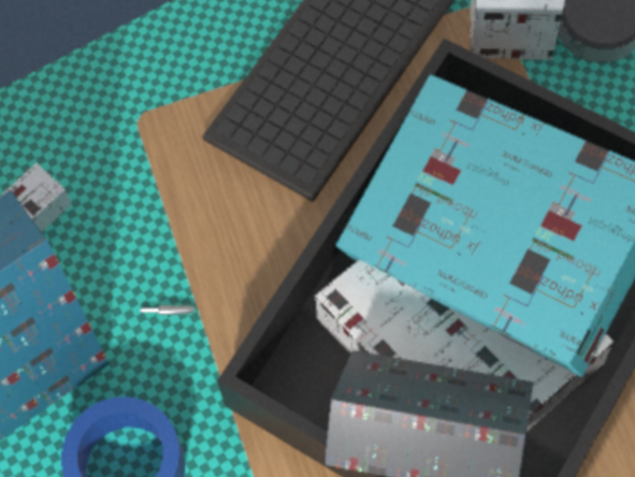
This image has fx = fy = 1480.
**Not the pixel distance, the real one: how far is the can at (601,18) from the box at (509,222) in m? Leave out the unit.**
0.30

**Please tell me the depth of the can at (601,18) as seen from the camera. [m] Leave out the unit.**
1.47

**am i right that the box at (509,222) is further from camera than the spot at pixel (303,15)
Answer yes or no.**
No.

